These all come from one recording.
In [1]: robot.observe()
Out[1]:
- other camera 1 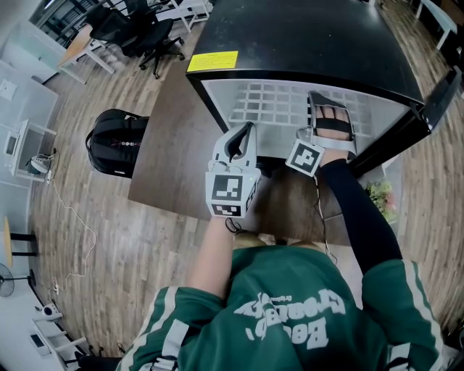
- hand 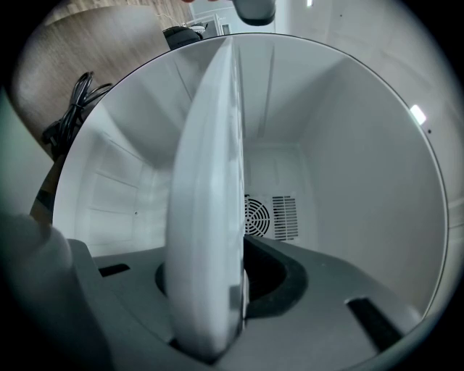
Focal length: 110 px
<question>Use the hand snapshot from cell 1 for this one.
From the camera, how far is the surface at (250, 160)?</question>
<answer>236 millimetres</answer>
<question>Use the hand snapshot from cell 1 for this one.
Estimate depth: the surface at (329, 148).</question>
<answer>138 millimetres</answer>
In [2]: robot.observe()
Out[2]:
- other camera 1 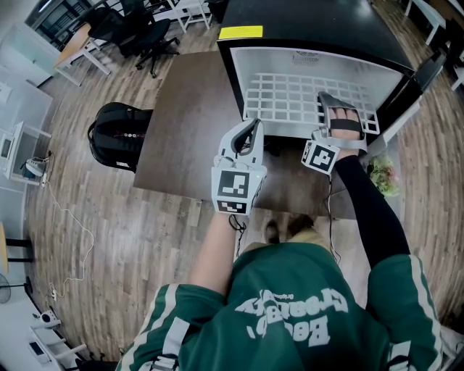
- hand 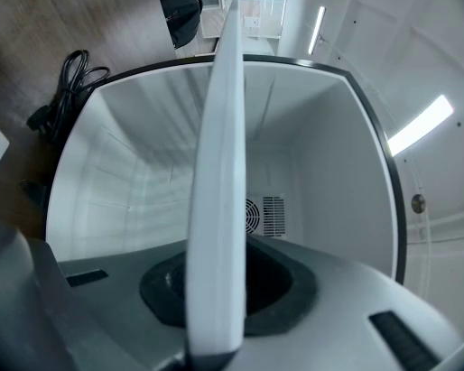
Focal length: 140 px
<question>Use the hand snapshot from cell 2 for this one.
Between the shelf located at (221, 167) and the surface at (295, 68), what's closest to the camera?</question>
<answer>the shelf located at (221, 167)</answer>
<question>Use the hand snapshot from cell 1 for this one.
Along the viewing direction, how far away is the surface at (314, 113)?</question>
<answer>142 millimetres</answer>
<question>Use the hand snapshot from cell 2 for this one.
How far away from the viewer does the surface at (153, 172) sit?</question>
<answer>291 millimetres</answer>
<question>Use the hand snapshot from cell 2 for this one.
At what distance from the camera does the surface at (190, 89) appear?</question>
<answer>153 millimetres</answer>
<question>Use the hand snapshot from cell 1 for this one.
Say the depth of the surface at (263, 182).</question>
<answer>218 millimetres</answer>
